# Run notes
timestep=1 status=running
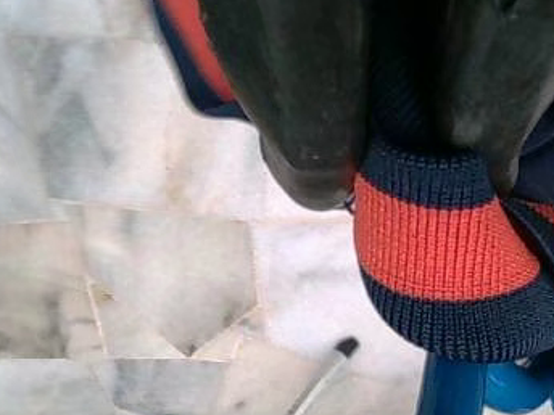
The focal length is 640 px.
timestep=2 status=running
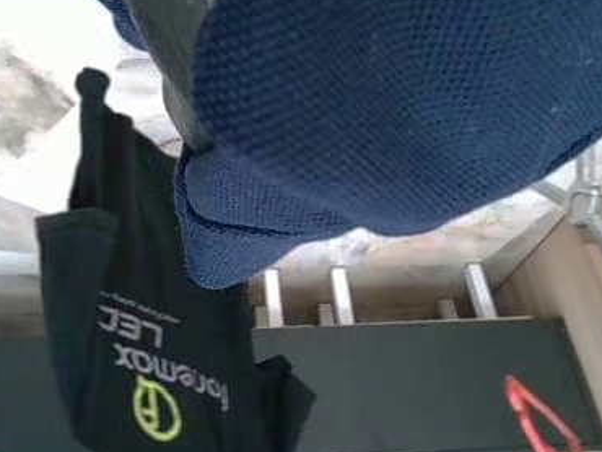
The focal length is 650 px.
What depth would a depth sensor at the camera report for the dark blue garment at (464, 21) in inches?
~3.3 inches
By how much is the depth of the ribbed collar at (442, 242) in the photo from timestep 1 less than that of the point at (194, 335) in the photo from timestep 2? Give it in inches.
31.1 inches
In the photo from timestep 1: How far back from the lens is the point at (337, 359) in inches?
~42.1 inches
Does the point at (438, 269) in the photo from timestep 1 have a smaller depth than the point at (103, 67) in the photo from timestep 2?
yes
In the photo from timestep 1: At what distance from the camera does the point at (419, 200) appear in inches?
~2.8 inches
